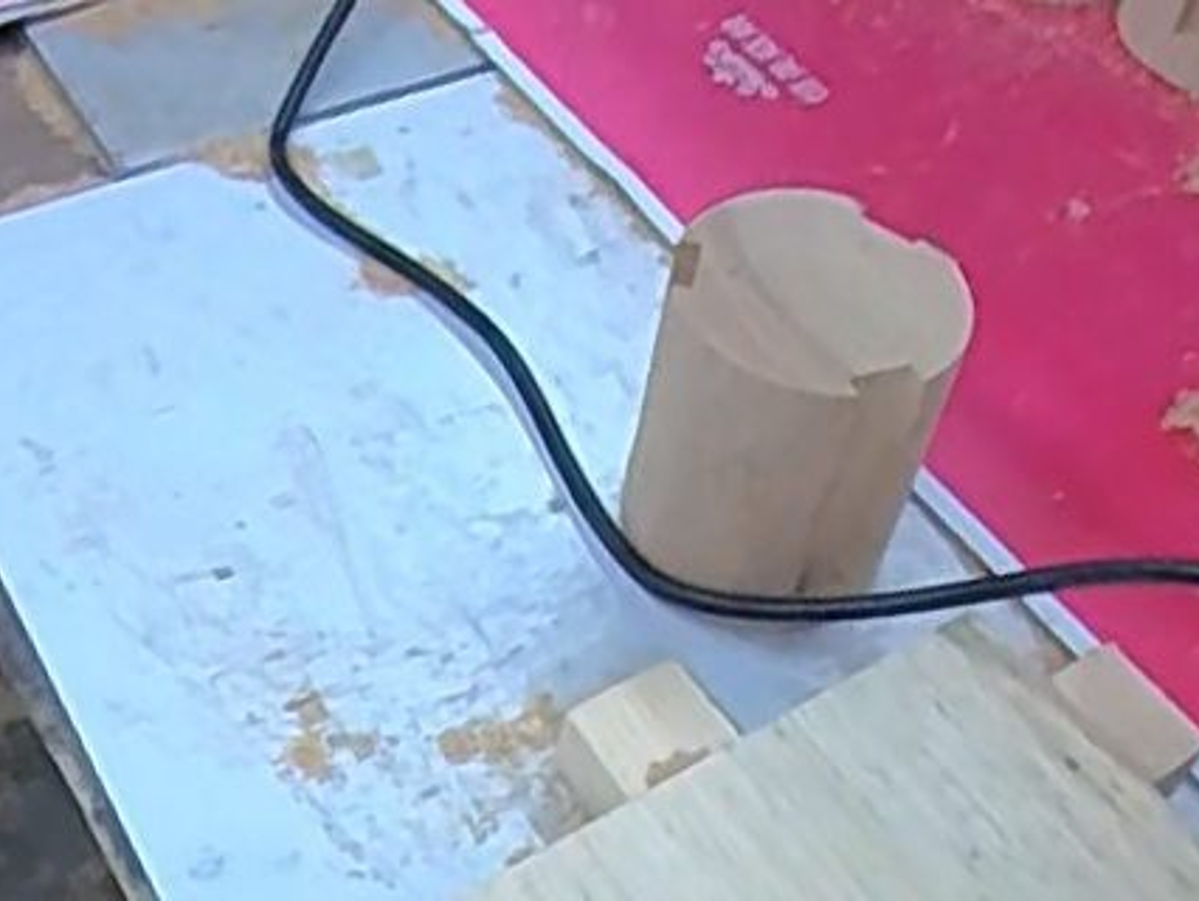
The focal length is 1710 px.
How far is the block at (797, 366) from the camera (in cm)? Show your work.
Opposite edges: (839, 193), (751, 594)
Real size ≈ 11.4 cm
Apparent size = √((839 - 751)² + (594 - 193)²) = 411 px
Distance from the camera = focal length · real size / apparent size = 1710 · 11.4 / 411 = 47.4 cm
